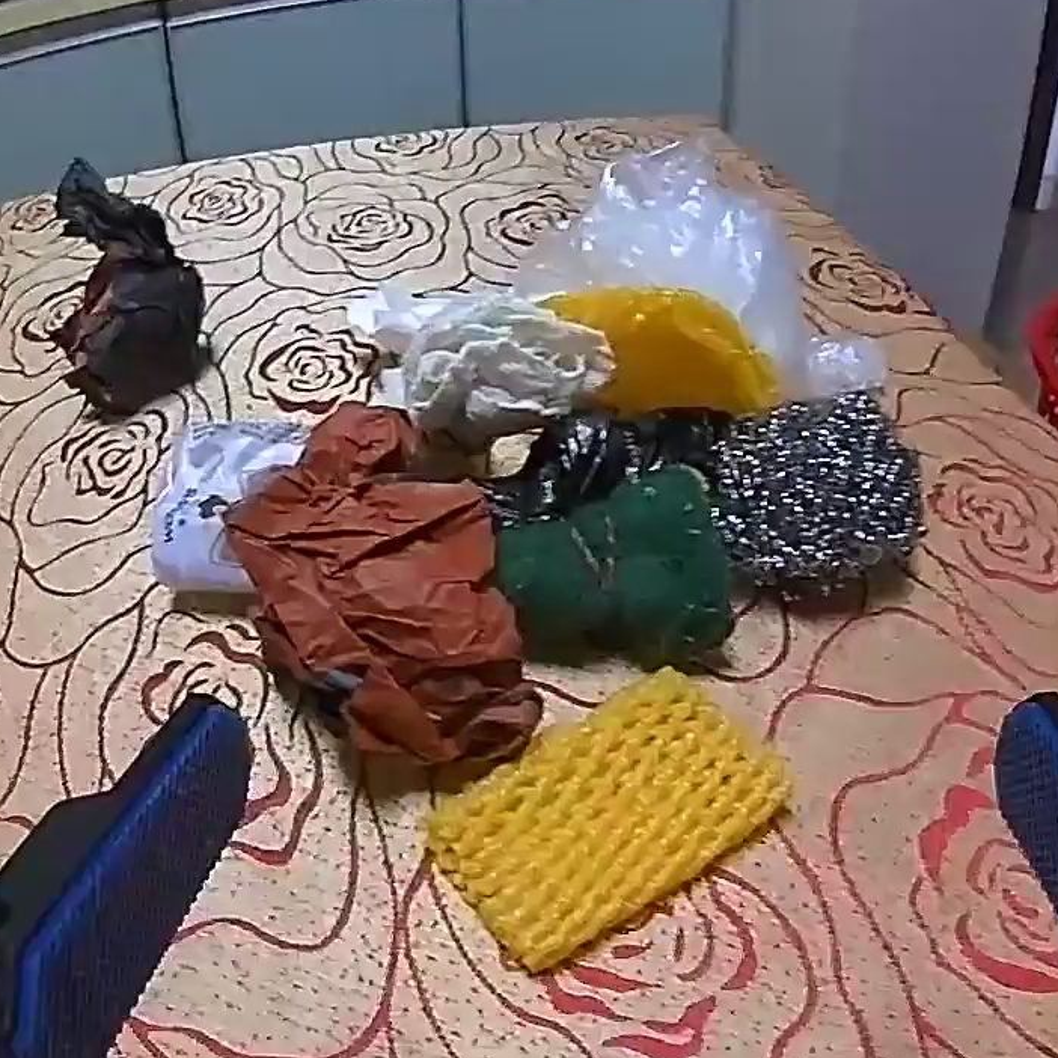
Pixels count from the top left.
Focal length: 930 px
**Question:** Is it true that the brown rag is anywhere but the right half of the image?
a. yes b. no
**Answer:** a.

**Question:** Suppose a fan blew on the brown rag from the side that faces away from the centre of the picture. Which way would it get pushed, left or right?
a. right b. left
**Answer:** a.

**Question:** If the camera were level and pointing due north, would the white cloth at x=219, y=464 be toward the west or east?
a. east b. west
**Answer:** b.

